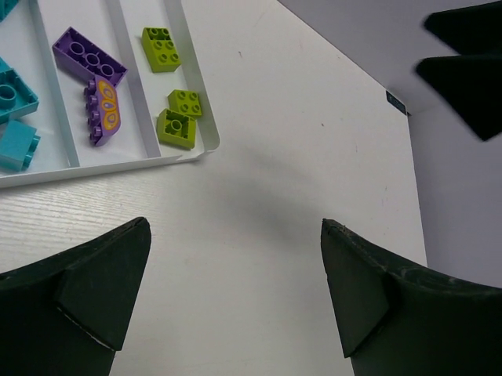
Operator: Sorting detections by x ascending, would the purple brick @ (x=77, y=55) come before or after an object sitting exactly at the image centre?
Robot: before
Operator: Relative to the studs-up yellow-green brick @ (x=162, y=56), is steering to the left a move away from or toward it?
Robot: toward
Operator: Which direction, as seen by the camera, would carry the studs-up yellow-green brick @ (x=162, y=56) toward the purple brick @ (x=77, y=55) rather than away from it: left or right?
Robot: left
